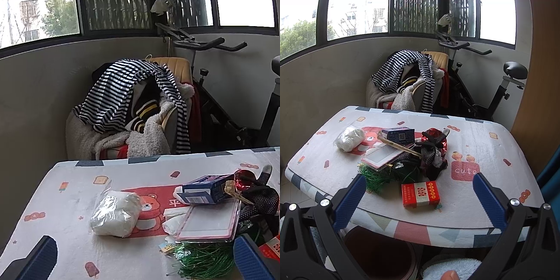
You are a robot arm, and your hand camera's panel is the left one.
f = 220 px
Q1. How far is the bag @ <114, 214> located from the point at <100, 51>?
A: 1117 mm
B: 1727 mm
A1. A

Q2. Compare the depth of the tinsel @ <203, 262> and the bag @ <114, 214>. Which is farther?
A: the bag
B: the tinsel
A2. A

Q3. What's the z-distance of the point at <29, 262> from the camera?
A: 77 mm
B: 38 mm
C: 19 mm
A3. A

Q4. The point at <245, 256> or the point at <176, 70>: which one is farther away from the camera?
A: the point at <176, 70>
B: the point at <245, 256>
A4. A

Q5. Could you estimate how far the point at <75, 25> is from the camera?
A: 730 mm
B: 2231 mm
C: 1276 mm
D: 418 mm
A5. C

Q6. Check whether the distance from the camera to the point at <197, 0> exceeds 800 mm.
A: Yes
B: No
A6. A

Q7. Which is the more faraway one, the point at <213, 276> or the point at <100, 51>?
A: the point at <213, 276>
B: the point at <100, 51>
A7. B

